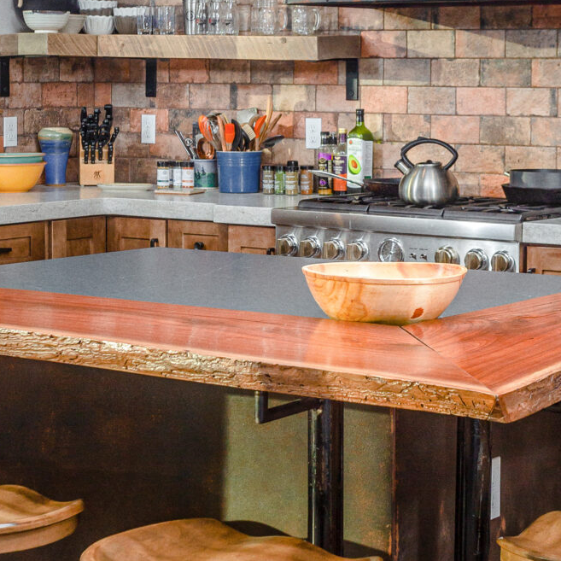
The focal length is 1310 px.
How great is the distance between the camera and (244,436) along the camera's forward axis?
93.1 inches

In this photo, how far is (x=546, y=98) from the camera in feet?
16.6

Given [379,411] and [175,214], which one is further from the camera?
[175,214]

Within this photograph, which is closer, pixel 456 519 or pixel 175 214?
pixel 456 519

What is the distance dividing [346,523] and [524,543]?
1.14ft

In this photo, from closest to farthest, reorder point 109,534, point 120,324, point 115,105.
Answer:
point 120,324, point 109,534, point 115,105

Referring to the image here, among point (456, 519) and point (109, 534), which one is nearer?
point (456, 519)

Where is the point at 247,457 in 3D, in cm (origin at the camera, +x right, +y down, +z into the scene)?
(-6, 32, 235)

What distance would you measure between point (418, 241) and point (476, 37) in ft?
3.48

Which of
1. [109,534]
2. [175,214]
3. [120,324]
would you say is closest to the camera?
[120,324]

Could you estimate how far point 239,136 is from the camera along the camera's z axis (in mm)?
5540

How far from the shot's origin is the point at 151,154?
240 inches

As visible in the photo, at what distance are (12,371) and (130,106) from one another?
3667mm

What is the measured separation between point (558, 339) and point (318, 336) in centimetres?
37

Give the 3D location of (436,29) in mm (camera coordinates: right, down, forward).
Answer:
(630, -1012, 5297)

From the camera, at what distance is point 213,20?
5507 millimetres

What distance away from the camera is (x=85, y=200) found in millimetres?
5136

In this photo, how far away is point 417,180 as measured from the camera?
476 cm

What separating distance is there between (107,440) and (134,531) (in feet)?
1.68

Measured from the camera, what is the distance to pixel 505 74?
515 centimetres

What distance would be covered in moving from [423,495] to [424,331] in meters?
0.34

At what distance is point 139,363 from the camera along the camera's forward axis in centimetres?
195

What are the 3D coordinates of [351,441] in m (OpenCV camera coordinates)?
(0.12, 0.27, 2.22)
